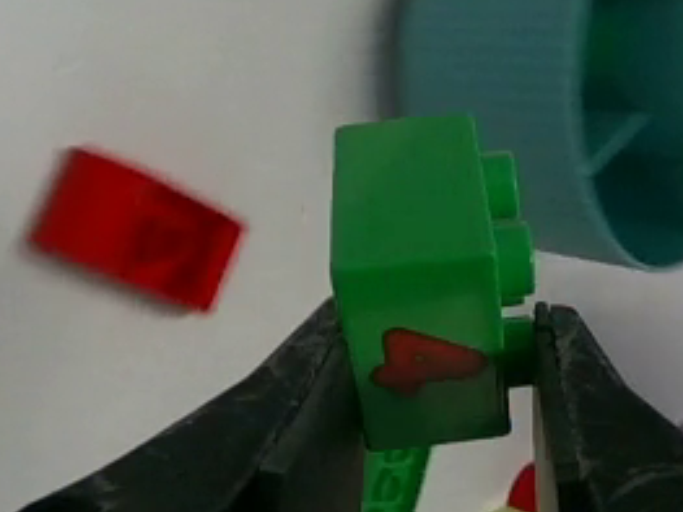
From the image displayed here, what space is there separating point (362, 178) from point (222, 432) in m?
0.049

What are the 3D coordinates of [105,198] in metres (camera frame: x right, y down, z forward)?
(-0.065, -0.016, 0.297)

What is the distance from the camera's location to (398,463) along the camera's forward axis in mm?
409

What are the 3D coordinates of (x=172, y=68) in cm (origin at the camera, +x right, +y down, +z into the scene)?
(-5.1, -5.9, 32.6)

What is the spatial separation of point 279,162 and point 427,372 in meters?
0.236

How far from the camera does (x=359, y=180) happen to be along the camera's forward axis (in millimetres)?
135

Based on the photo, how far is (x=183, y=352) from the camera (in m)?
0.346

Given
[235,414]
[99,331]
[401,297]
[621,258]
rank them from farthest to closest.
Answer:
[621,258], [99,331], [401,297], [235,414]

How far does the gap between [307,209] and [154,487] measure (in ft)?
0.952

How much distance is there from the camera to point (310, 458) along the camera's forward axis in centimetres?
9.6

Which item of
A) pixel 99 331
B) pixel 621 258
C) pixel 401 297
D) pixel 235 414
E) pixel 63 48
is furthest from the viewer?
pixel 621 258

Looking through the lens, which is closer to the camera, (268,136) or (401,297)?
(401,297)

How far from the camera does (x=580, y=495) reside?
0.256 feet

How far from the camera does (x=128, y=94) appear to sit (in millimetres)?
317

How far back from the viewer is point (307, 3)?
35.7cm

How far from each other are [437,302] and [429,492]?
1.090 feet

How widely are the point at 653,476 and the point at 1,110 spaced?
0.815 feet

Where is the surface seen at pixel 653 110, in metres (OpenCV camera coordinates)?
(0.108, -0.050, 0.341)

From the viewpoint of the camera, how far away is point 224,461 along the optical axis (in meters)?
0.090

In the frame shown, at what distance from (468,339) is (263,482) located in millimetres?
50

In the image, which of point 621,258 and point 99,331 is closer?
point 99,331

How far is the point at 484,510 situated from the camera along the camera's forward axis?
18.60 inches

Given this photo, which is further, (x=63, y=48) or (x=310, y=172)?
(x=310, y=172)
